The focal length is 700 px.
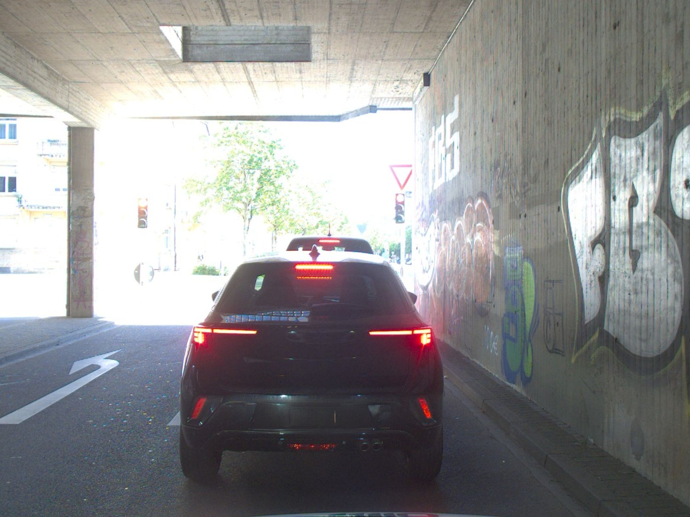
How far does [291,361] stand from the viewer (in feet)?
14.0

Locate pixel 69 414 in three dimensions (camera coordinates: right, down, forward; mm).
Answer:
(-2595, 1399, 6561)

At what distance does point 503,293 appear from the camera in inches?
329

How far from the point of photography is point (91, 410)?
673 centimetres

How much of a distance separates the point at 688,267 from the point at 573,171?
2.05 meters

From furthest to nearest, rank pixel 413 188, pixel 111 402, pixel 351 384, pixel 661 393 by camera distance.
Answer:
pixel 413 188, pixel 111 402, pixel 661 393, pixel 351 384

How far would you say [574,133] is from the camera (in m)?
6.04

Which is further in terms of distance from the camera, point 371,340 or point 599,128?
point 599,128

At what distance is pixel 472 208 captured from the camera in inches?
395

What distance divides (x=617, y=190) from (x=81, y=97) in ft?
39.9

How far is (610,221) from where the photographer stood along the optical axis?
17.4 ft

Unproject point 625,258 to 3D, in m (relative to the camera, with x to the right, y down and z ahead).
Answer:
(2.03, 0.00, 5.05)

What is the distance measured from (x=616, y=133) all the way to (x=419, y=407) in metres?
2.51

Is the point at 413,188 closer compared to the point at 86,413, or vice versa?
the point at 86,413

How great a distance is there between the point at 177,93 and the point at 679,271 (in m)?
12.4

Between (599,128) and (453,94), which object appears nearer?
(599,128)

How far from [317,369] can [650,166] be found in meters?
2.58

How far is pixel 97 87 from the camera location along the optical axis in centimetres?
1418

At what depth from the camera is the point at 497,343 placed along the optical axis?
8.58 m

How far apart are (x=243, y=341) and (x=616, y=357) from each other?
280 cm

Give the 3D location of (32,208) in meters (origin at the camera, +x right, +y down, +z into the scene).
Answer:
(-20.60, -3.13, 45.99)

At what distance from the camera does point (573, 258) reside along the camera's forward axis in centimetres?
607

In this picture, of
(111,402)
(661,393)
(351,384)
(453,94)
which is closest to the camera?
(351,384)
